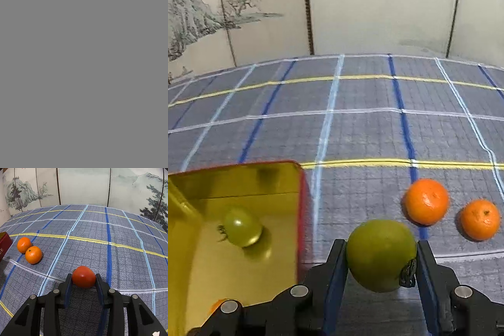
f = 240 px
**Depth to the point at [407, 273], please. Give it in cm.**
The point at [407, 273] sits about 9.5 centimetres away.

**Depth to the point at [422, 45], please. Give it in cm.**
The point at [422, 45] sits about 73.1 centimetres away.

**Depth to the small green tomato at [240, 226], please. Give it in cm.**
The small green tomato at [240, 226] sits about 18.9 centimetres away.

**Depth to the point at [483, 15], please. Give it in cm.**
The point at [483, 15] sits about 57.2 centimetres away.

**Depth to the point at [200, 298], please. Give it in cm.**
The point at [200, 298] sits about 17.4 centimetres away.

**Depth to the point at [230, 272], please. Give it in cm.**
The point at [230, 272] sits about 19.1 centimetres away.

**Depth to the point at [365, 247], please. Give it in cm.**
10.0 centimetres.

